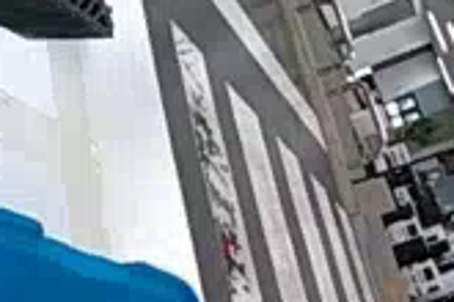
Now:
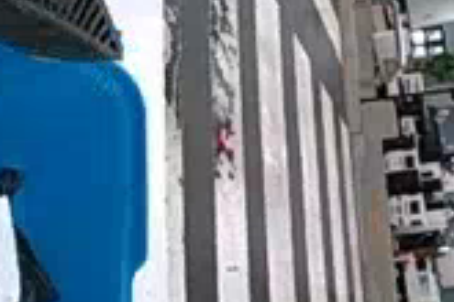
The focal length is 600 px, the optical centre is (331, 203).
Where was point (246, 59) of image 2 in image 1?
[238, 172]
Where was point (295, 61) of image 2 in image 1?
[284, 163]
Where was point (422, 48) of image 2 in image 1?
[398, 118]
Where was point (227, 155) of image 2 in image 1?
[238, 270]
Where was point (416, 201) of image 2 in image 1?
[428, 267]
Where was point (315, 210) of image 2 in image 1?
[332, 300]
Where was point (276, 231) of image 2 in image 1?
out of view
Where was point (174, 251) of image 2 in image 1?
out of view
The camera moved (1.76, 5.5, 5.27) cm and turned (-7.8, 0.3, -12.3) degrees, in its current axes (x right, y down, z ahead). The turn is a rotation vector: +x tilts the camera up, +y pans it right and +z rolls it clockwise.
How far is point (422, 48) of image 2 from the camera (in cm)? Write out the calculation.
In image 1: (398, 118)
Lens distortion: small
Without the rotation = (398, 118) rotated by (7.8, -0.3, 12.3) degrees = (423, 50)
Disparity in y = 50 - 48 = 2 px, too small to triangulate
Depth by eye ≈ 809.3 cm
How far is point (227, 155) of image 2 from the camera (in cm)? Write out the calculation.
In image 1: (238, 270)
Lens distortion: small
Without the rotation = (238, 270) rotated by (7.8, -0.3, 12.3) degrees = (232, 167)
Disparity in y = 167 - 155 = 12 px
Pixels from centre = 167 - 203 = -36 px
Depth = (focal length * move down - pixels from centre * move ahead) / disparity = (600 * 5.5 - (-36) * 5.27) / 12 = (3300 - (-189.72)) / 12 = 3489.72 / 12 = 290.8 cm
